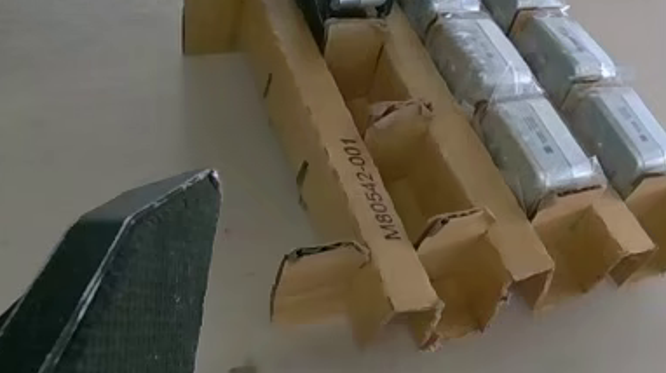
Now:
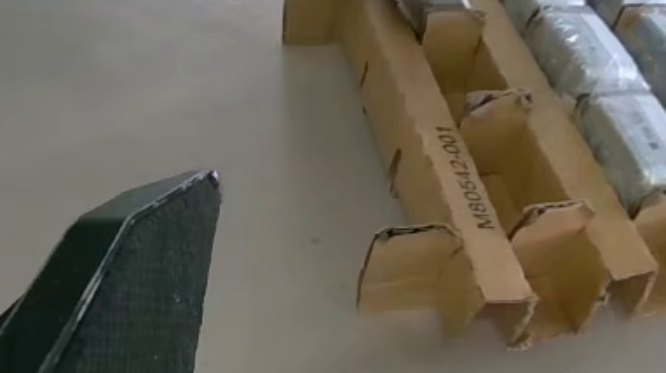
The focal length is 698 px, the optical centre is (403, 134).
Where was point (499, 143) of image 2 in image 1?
[402, 150]
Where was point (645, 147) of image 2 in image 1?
[540, 151]
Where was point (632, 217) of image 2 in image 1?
[529, 218]
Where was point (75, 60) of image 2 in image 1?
out of view
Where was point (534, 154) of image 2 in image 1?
[440, 156]
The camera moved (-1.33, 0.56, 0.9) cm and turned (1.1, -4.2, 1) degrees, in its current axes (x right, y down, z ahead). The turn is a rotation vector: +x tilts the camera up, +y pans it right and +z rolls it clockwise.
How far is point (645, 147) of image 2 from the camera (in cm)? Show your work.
Same point in image 1: (540, 151)
Lens distortion: small
Corrected for the turn = (540, 151) rotated by (-1.1, 4.2, -1) degrees = (595, 162)
Disparity in x = 595 - 645 = -50 px
Pixels from centre = 595 - 403 = 192 px
Depth = (focal length * move right - pixels from centre * move ahead) / disparity = (698 * (-1.33) - 192 * 0.9) / (-50) = (-928.34 - 172.8) / (-50) = -1101.14 / (-50) = 22.0 cm
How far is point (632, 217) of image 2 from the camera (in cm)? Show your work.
Same point in image 1: (529, 218)
Lens distortion: small
Corrected for the turn = (529, 218) rotated by (-1.1, 4.2, -1) degrees = (585, 230)
Disparity in x = 585 - 632 = -47 px
Pixels from centre = 585 - 403 = 182 px
Depth = (focal length * move right - pixels from centre * move ahead) / disparity = (698 * (-1.33) - 182 * 0.9) / (-47) = (-928.34 - 163.8) / (-47) = -1092.14 / (-47) = 23.2 cm
